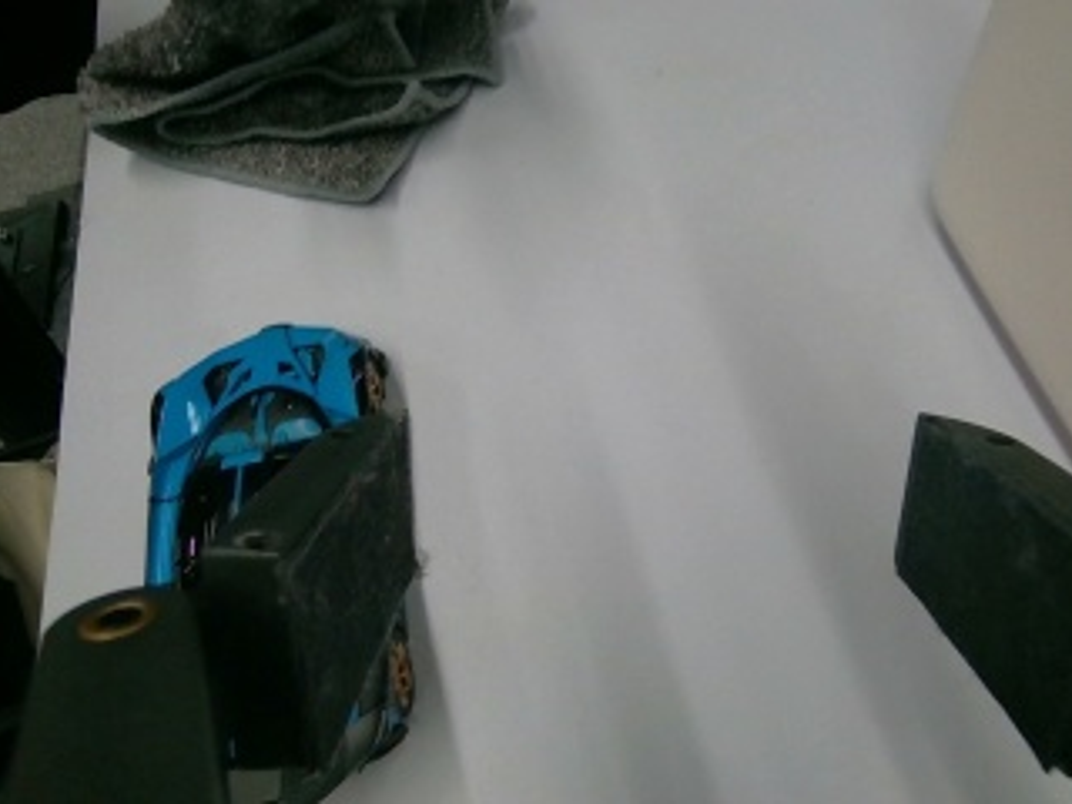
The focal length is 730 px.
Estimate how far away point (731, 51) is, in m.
0.33
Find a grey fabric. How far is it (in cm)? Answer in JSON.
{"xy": [283, 95], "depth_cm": 31.2}
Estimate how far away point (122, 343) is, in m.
0.27
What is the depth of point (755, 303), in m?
0.26
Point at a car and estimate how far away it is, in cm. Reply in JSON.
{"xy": [286, 383], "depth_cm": 22.3}
